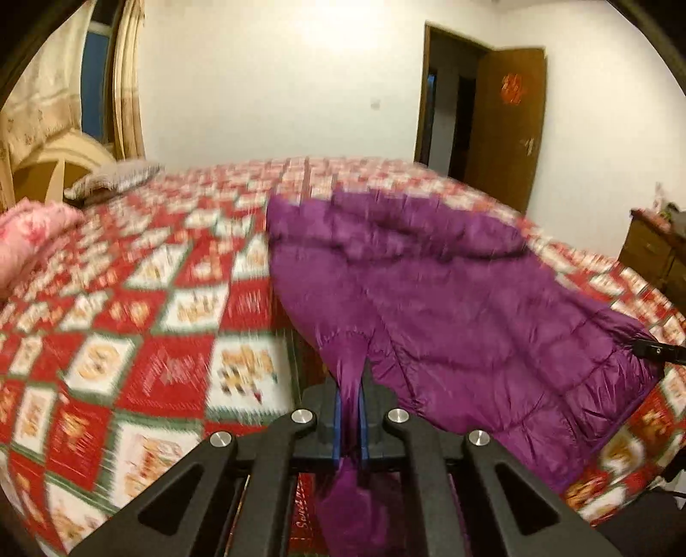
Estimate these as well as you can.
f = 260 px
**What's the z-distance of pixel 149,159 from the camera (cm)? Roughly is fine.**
143 centimetres

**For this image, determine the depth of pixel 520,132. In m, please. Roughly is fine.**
1.61 metres

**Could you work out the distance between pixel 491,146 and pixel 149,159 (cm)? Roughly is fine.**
306 centimetres

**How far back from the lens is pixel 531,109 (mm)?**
1407 millimetres

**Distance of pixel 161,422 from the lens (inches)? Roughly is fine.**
6 inches

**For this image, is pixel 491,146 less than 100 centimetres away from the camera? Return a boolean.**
false

